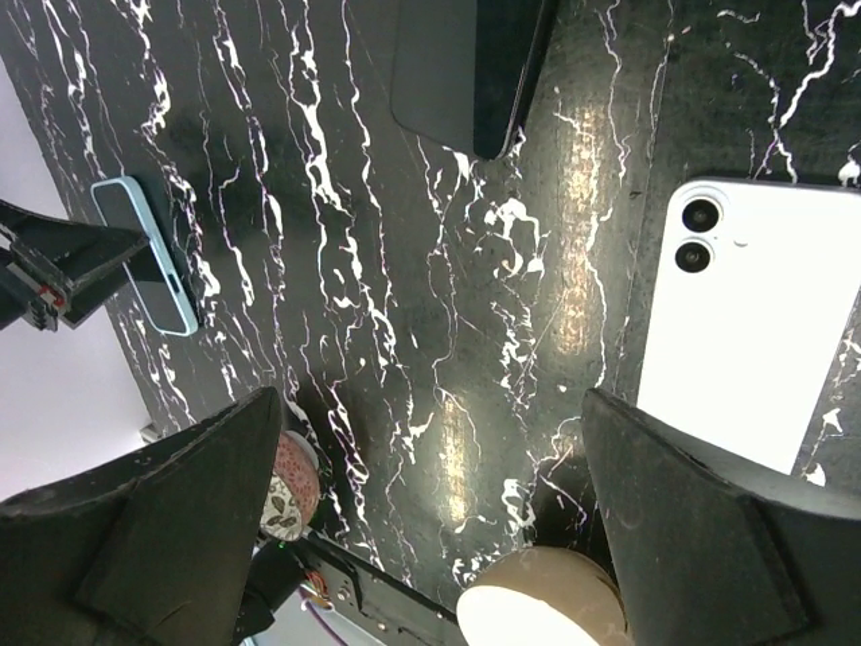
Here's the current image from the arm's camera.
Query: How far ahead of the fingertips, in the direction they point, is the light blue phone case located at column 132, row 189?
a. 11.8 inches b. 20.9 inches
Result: a. 11.8 inches
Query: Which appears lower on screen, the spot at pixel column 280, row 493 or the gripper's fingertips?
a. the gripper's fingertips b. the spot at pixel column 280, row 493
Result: b. the spot at pixel column 280, row 493
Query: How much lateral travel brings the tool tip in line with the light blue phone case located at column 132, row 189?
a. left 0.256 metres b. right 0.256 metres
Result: a. left 0.256 metres
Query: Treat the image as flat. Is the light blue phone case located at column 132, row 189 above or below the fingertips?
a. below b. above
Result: b. above
